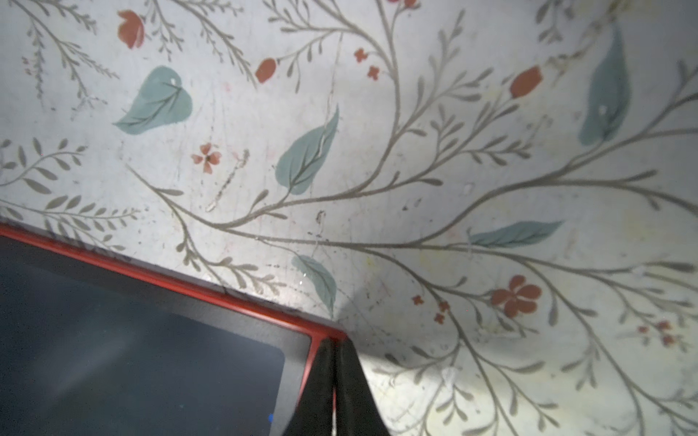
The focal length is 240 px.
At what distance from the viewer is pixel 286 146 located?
0.291 feet

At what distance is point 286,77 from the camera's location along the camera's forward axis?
0.084 meters

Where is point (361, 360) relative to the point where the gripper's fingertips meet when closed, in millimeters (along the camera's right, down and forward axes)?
(9, 6, 6)

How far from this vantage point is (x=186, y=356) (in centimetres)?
10.5

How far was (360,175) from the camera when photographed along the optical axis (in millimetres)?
87

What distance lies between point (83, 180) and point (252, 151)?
0.076 m

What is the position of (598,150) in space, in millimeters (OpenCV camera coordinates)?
(82, -19, 77)

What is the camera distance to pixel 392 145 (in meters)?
0.084

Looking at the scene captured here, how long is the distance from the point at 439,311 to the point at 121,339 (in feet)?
0.448

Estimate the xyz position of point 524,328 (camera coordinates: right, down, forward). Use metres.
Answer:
(0.069, 0.040, 0.090)

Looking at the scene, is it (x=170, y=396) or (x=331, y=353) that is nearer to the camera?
(x=331, y=353)

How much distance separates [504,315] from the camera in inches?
3.56

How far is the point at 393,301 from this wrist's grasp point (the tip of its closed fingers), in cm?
2.8

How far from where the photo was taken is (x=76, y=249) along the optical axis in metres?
0.107

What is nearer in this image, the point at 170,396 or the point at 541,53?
the point at 541,53

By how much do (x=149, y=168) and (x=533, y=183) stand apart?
0.140 metres

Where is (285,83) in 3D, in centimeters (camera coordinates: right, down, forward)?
(-1.8, -4.2, 8.5)

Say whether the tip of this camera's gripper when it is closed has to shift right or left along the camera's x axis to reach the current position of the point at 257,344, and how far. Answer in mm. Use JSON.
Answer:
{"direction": "left", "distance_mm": 34}

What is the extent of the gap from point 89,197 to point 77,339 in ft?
0.207

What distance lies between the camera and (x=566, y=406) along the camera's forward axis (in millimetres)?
94

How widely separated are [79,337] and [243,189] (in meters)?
0.104

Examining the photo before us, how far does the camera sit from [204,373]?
4.15 inches

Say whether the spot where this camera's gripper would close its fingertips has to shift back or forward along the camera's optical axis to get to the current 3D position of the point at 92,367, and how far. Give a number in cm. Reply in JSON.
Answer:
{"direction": "forward", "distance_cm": 1.8}

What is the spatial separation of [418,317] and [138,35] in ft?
0.465
